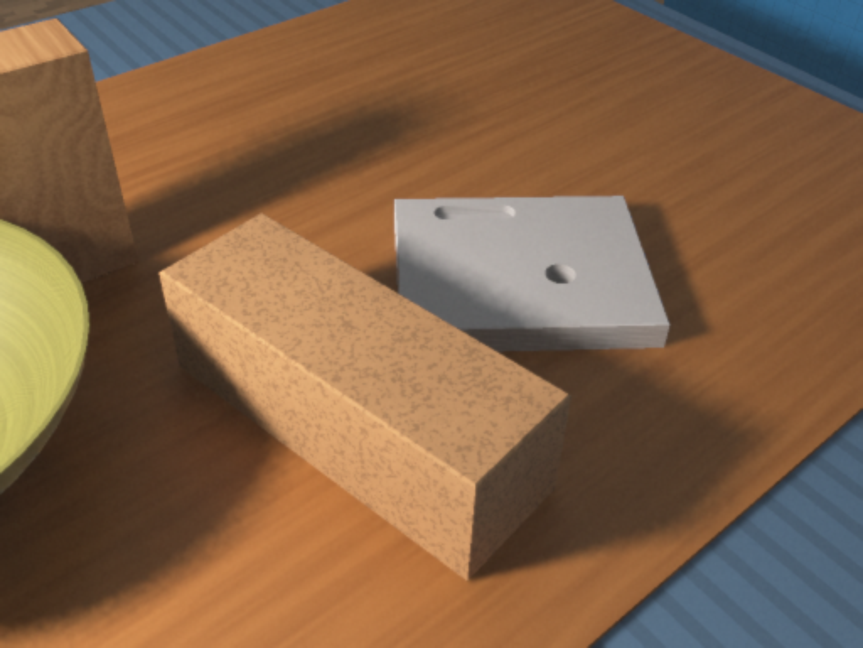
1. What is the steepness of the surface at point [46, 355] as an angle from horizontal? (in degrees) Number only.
46
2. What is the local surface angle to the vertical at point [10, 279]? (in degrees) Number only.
37
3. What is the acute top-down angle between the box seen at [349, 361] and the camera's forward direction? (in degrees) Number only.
51
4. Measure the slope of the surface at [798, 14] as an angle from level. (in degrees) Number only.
90
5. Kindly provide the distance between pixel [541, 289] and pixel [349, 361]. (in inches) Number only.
4
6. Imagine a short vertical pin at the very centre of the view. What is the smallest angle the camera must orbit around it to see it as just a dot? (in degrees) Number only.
47
